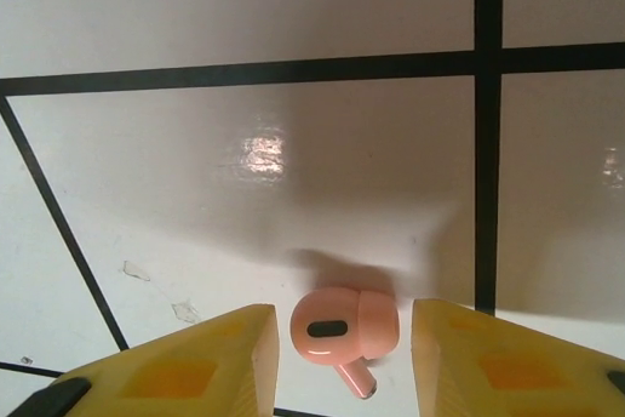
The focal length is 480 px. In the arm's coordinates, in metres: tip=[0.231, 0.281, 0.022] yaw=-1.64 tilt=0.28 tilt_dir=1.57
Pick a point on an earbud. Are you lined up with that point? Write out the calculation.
Earbud: at (342, 325)
Going straight down, the gripper lands at: (350, 305)
Gap right in the picture ≈ -0.002 m
Gap up in the picture ≈ -0.004 m
Picture right, in the arm's axes = (cos(yaw), sin(yaw)) = (cos(-1.64), sin(-1.64)) = (-0.069, -0.998)
Picture up, in the arm's axes = (-sin(yaw), cos(yaw)) = (0.998, -0.069)
Move = gap right × picture right + gap up × picture up = -0.002 × (-0.069, -0.998) + (-0.004) × (0.998, -0.069) = (-0.004, 0.002) m
Target = tip + move = (0.231, 0.281) + (-0.004, 0.002) = (0.227, 0.283) m
Length of the move = √((-0.004)² + 0.002²) = 0.004 m
Lined up (within 0.02 m)? 0.004 < 0.02, so yes
